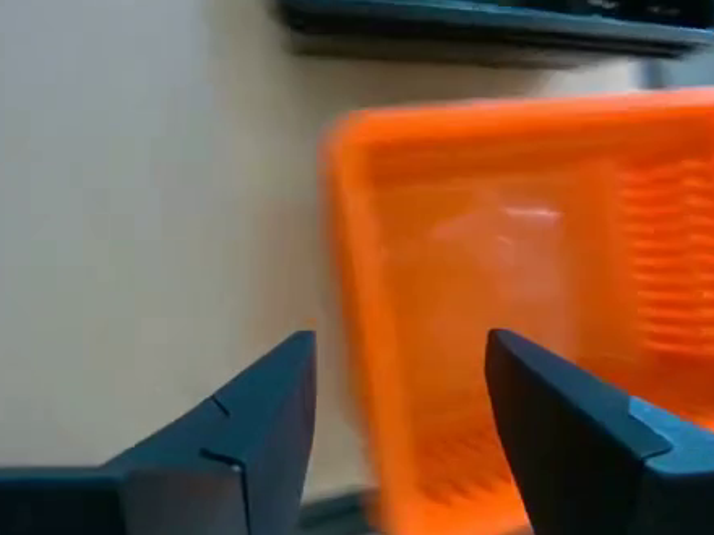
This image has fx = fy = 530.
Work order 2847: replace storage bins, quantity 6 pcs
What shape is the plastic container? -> It looks rectangular with rounded corners.
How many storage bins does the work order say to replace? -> The work order says to replace 6 pcs.
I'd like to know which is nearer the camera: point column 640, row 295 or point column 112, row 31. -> Point column 112, row 31.
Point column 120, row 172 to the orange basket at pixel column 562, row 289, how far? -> 31.3 centimeters.
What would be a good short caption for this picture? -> Gripper above an orange basket
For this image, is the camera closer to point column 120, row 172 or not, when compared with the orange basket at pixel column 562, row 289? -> Yes.
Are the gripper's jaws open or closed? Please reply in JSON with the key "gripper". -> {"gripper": "open"}
